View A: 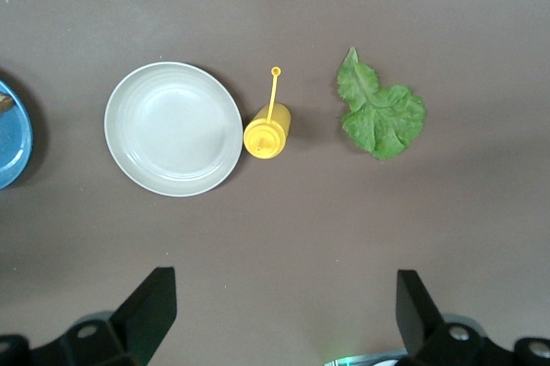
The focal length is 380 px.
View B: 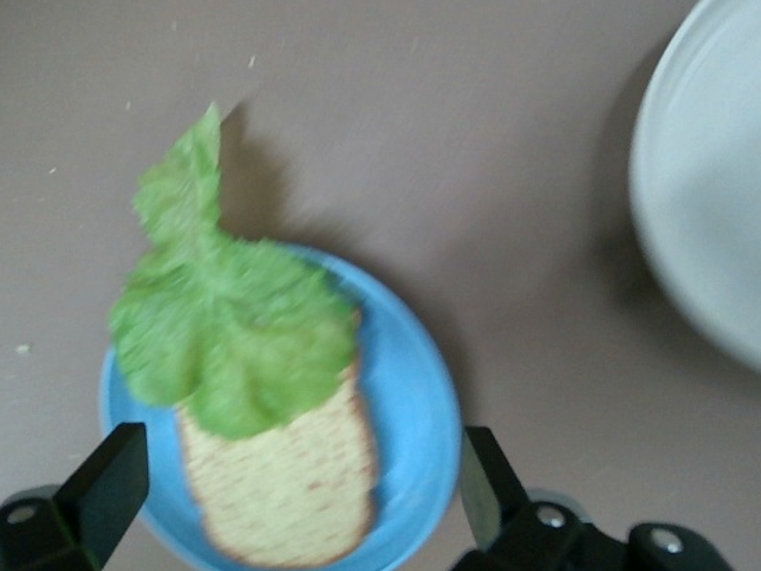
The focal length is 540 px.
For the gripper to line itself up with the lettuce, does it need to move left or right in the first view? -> right
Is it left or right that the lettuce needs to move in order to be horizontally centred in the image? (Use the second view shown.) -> right
